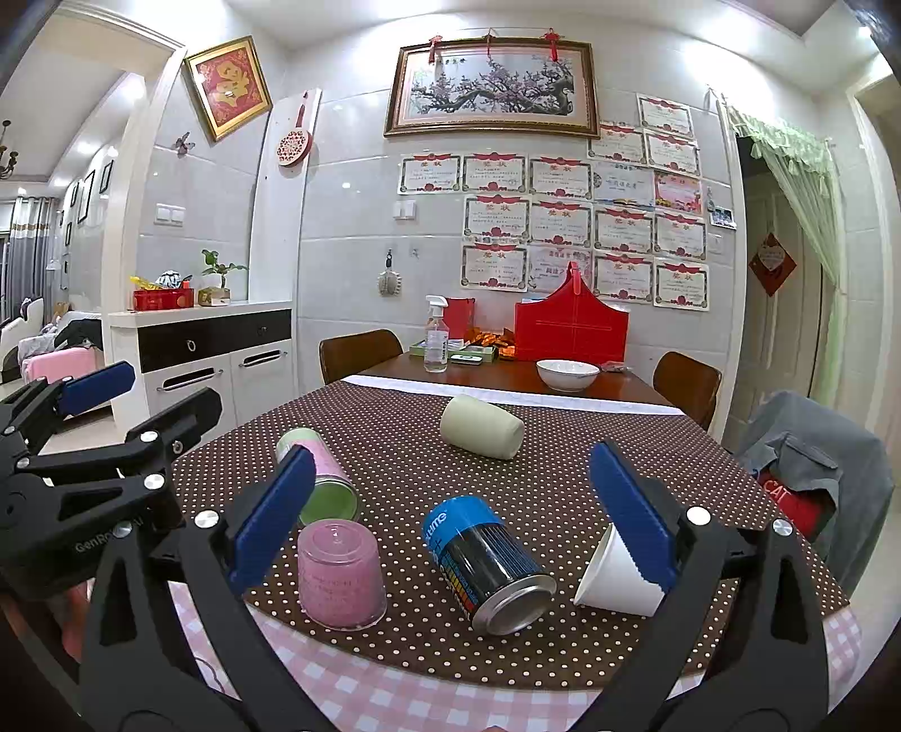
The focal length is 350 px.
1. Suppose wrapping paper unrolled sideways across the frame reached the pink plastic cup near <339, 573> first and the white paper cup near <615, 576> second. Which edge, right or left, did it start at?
left
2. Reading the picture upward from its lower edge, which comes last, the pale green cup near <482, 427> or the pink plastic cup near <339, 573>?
the pale green cup
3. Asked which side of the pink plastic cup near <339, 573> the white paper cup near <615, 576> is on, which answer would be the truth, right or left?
right
